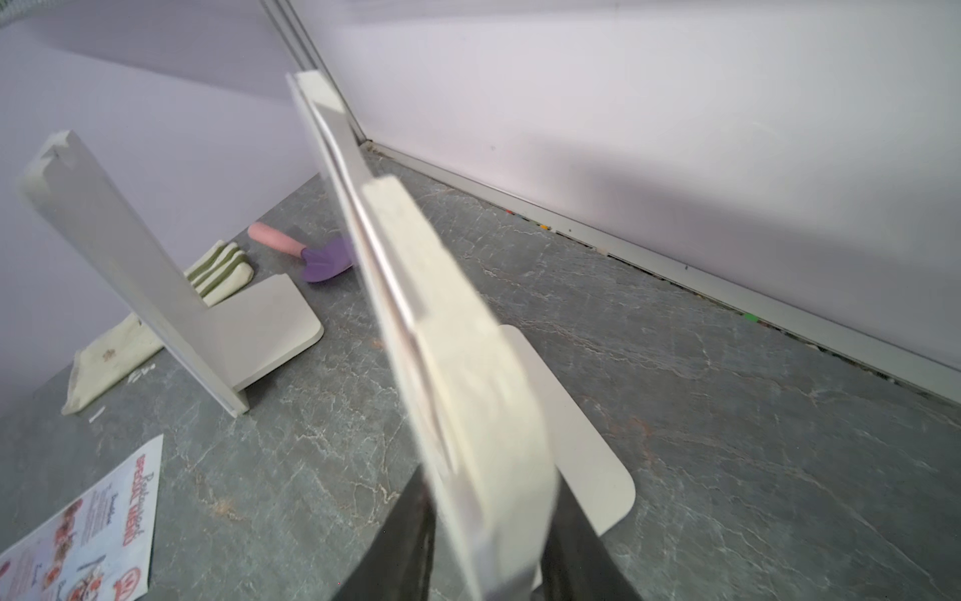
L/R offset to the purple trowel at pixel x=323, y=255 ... Left 21 cm
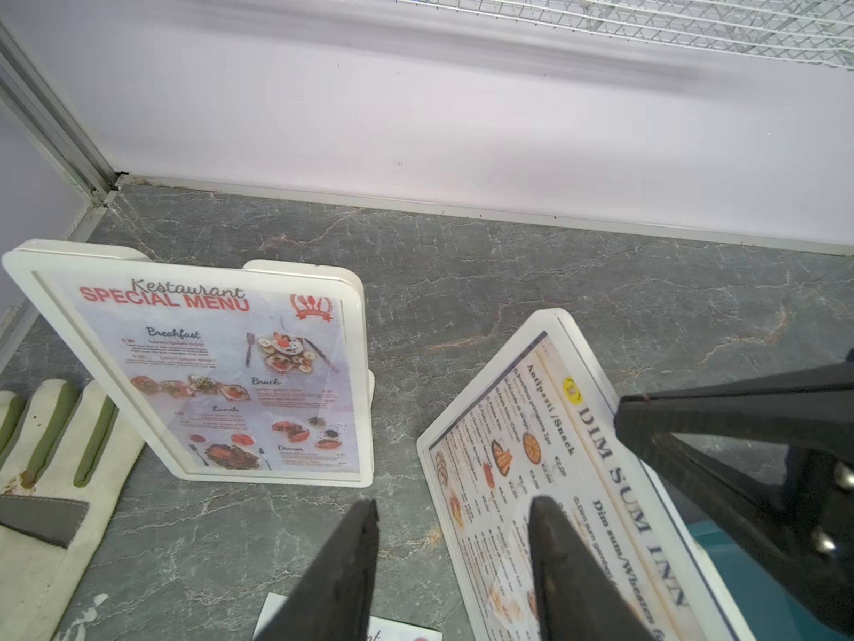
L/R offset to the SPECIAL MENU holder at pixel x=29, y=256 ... Left 20 cm
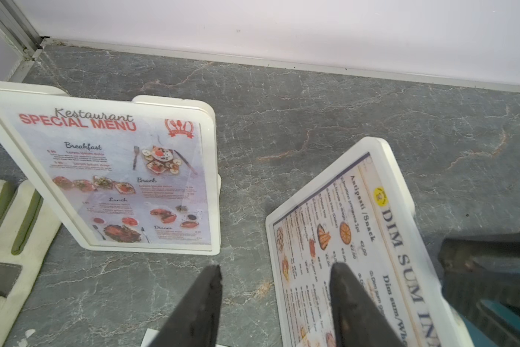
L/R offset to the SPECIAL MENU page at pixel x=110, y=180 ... Left 15 cm
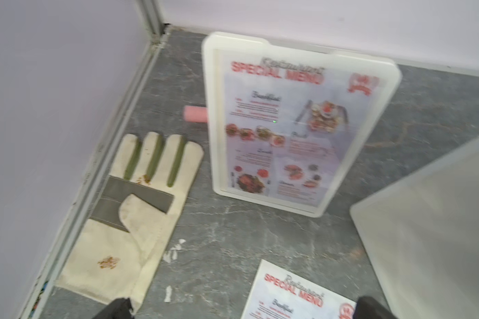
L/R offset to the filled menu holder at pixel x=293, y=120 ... Right 6 cm
